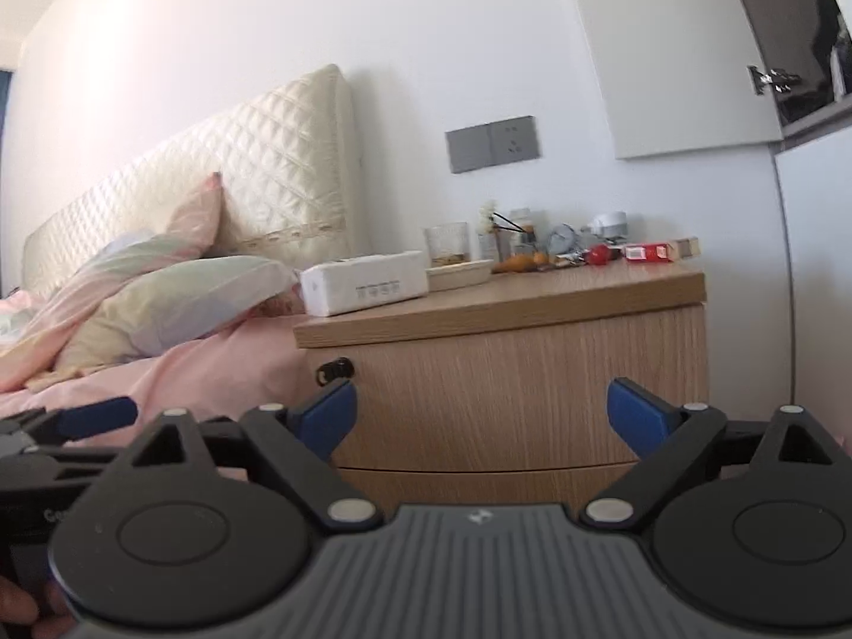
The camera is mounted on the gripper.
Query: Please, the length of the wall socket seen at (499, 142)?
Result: 173 mm
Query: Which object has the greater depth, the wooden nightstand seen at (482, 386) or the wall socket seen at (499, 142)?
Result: the wall socket
